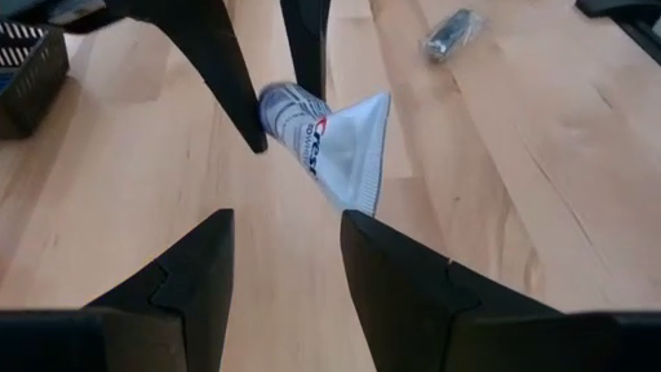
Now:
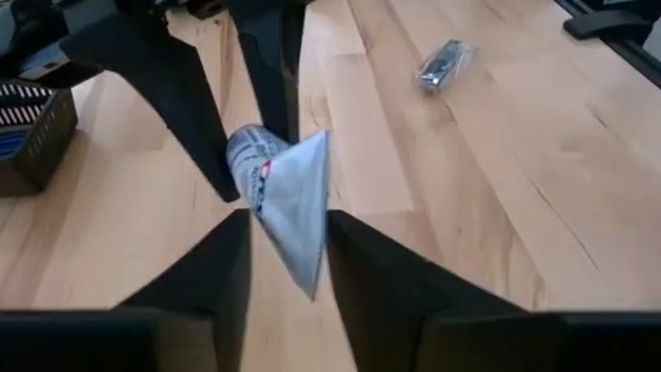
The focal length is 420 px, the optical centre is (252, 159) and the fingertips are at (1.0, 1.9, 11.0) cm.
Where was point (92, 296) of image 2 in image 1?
[79, 246]
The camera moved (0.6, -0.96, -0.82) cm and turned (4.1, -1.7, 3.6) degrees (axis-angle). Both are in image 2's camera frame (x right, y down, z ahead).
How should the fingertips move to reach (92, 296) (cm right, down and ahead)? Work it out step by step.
Match in image 1: (79, 246)
Lens distortion: small
Without the rotation = (79, 246) rotated by (-4.1, 1.7, -3.6) degrees = (97, 287)
Parallax in y = 287 - 296 = -9 px, too small to triangulate
Depth ≈ 25.4 cm
Right of the camera ≈ -9.8 cm
Down from the camera ≈ 8.4 cm
Offset = (right, down, depth) - fingertips = (-9.8, 8.4, 25.4) - (1.0, 1.9, 11.0) = (-10.8, 6.5, 14.4) cm
Between the fingers? no
